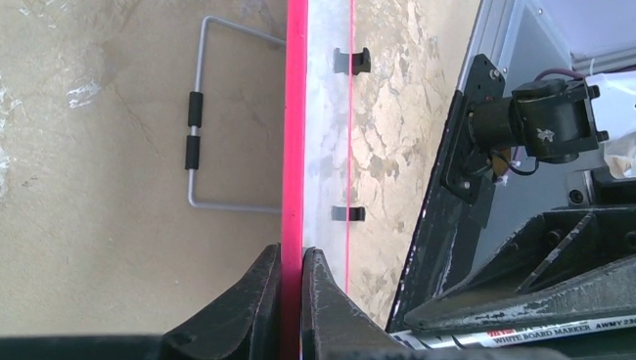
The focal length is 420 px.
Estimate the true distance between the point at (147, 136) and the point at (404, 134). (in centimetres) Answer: Approximately 28.6 cm.
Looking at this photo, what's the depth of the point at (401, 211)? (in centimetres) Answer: Approximately 47.6 cm.
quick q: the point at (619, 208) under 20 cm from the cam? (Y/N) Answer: Y.
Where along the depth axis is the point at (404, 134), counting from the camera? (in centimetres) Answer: Approximately 48.4 cm.
